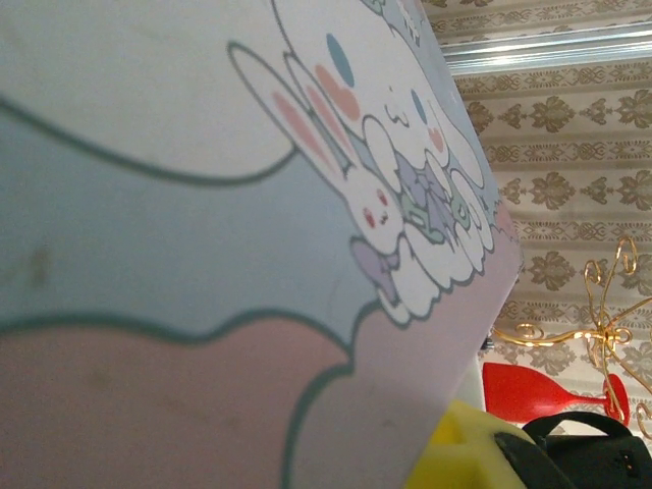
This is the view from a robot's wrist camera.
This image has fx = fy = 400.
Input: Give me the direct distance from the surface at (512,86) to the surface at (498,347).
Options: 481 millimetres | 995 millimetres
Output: 481 millimetres
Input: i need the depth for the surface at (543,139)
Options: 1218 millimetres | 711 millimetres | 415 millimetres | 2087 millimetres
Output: 711 millimetres
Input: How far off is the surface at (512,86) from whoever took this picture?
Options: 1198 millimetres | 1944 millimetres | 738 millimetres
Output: 738 millimetres
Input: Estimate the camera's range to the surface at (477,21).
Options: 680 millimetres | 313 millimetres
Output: 680 millimetres
